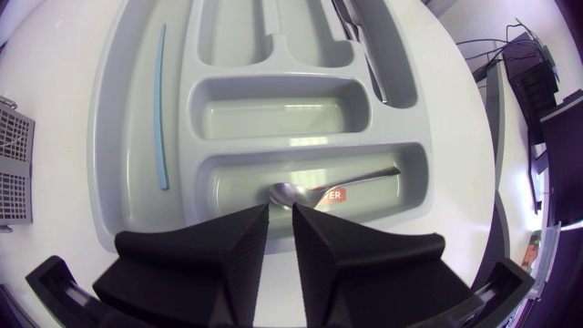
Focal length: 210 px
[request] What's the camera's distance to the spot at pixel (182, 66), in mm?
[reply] Close to 120 mm.
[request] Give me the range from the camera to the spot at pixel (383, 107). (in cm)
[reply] Around 14.5 cm.
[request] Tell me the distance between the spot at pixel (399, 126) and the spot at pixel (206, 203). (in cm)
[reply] Best guess: 16.0 cm.
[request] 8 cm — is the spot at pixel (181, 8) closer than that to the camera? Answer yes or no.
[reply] no
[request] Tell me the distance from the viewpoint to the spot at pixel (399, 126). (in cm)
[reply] Somewhere near 14.7 cm.
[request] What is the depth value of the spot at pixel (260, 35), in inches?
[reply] 7.2 in from the camera.
